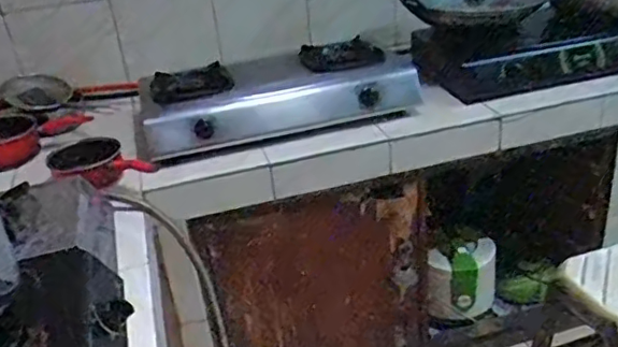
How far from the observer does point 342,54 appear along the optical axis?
5.289 ft

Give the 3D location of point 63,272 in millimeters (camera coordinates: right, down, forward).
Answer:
(-344, 139, 875)

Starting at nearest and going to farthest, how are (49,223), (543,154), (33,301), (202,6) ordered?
(33,301) → (49,223) → (543,154) → (202,6)

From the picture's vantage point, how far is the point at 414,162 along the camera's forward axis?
1467 millimetres

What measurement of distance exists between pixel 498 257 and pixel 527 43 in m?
0.612

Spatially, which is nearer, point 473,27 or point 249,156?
point 249,156

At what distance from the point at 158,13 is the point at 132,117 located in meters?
0.439

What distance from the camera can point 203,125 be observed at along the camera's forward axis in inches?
55.39

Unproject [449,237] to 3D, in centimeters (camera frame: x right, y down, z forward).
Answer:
(38.6, 17.7, 172.7)

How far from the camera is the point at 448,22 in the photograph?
1.627 m

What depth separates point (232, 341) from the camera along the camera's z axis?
1.621 meters

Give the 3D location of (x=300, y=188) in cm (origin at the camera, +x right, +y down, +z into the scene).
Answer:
(-2.0, 3.5, 147.7)

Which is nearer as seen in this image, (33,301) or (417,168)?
(33,301)

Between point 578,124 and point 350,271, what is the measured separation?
66.4 centimetres

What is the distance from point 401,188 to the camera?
1.520 m

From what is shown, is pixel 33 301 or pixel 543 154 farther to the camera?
pixel 543 154

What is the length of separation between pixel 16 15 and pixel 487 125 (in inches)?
50.11

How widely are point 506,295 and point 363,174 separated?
27.16 inches

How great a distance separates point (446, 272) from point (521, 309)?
266 mm

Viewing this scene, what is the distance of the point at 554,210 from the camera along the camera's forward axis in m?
1.745

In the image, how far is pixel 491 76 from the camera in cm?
166.1

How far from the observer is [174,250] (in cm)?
148.1

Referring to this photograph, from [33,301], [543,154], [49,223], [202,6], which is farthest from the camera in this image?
[202,6]
